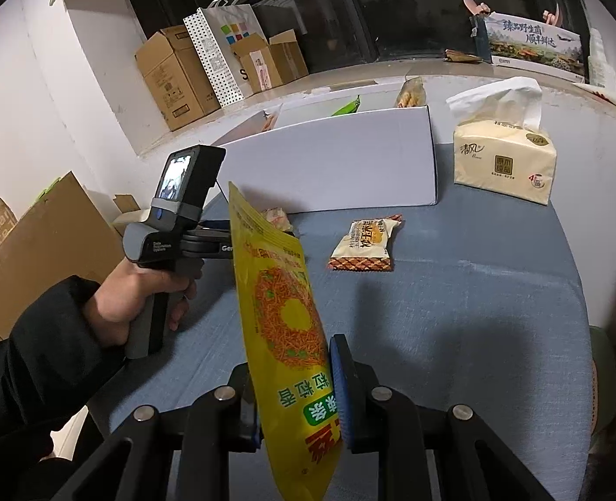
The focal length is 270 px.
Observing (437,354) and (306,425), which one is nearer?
(306,425)

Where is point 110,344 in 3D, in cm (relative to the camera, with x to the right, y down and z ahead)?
(-19.3, 8.7, 19.8)

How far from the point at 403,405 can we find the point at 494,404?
12.6 centimetres

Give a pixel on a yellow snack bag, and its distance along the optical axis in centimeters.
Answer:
(279, 321), 8.8 centimeters

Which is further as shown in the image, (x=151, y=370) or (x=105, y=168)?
(x=105, y=168)

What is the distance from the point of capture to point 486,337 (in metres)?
0.162

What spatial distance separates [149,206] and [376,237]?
1.128 metres

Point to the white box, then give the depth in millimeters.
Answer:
[340, 163], 294 millimeters

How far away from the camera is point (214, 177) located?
23.0 cm

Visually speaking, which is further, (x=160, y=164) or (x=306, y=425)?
(x=160, y=164)

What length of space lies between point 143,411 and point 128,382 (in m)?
0.247

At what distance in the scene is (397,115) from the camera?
23.4cm

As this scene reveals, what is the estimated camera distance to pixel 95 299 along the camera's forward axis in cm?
19.0

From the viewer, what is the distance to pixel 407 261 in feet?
0.797

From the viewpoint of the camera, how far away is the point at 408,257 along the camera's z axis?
24.5 centimetres

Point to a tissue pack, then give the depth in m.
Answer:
[502, 163], 0.244 m

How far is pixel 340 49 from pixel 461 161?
84.1 cm

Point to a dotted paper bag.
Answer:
(223, 45)

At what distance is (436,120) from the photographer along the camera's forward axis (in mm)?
391

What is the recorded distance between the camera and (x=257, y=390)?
0.215 ft

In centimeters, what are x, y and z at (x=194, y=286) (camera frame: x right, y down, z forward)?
(-11.8, 3.6, 26.0)
